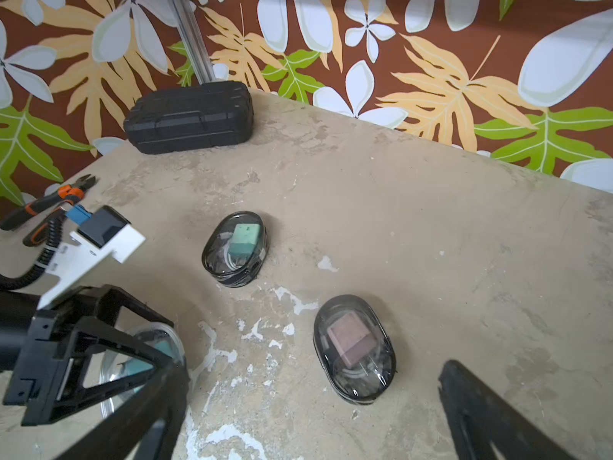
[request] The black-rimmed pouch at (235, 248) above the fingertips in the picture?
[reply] yes
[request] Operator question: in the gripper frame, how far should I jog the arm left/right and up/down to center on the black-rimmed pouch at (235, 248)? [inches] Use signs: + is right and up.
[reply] [-4.4, -3.9]
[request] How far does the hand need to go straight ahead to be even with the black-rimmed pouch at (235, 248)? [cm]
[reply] 25.5
